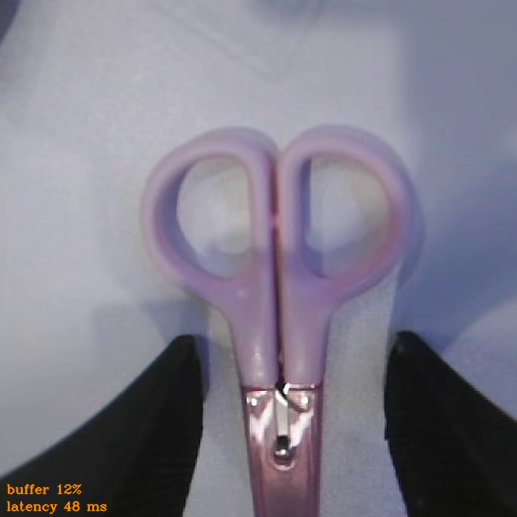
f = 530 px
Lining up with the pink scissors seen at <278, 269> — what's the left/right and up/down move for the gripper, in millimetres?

Left: 3 millimeters, up: 22 millimeters

